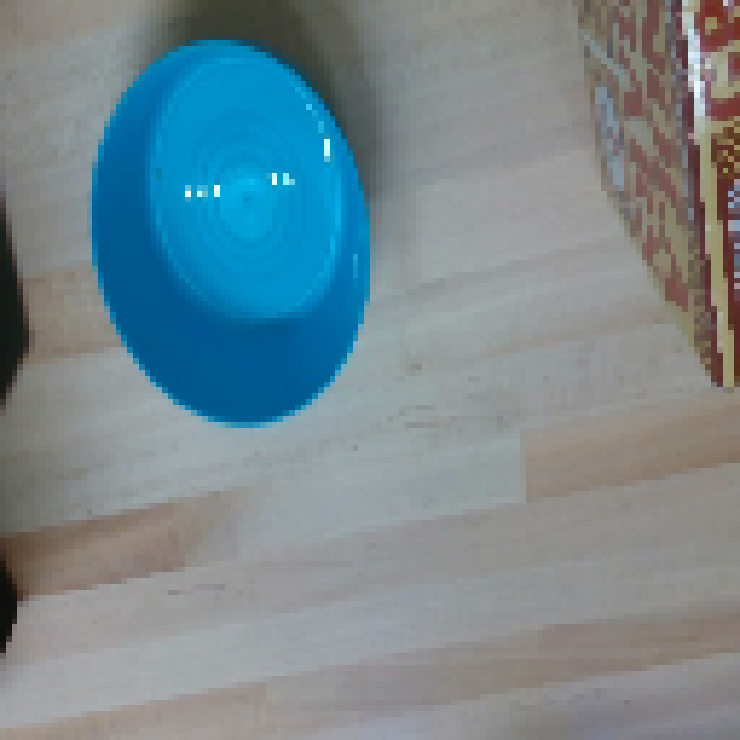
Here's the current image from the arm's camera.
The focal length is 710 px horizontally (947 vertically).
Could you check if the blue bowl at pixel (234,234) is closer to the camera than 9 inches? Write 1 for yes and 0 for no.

0

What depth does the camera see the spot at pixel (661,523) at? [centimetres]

roughly 39.8 centimetres

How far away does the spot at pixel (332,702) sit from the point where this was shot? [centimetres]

roughly 44.7 centimetres

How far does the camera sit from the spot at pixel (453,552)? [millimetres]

roughly 407 millimetres

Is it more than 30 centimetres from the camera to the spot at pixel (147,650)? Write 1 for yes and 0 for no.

1

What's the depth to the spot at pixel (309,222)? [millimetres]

roughly 355 millimetres

